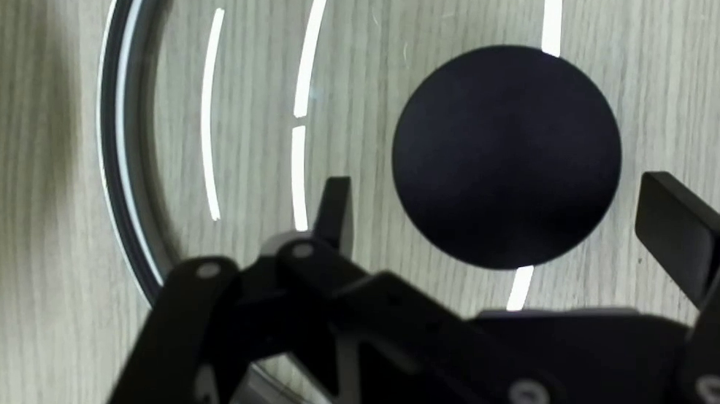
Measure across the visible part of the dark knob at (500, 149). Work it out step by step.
Actual size ≈ 5.7 cm
Opposite edges: (425, 78), (590, 234)
Size in the image = sqrt((590 - 425)^2 + (234 - 78)^2) = 227 px
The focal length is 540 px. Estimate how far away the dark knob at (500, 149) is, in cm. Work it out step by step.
Depth = focal length * actual size / size in the image = 540 * 5.7 / 227 = 13.6 cm
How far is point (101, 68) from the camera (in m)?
0.190
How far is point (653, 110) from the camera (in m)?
0.194
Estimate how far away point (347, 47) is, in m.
0.196
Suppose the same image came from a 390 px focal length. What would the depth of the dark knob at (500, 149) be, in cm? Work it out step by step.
Depth = focal length * actual size / size in the image = 390 * 5.7 / 227 = 9.8 cm
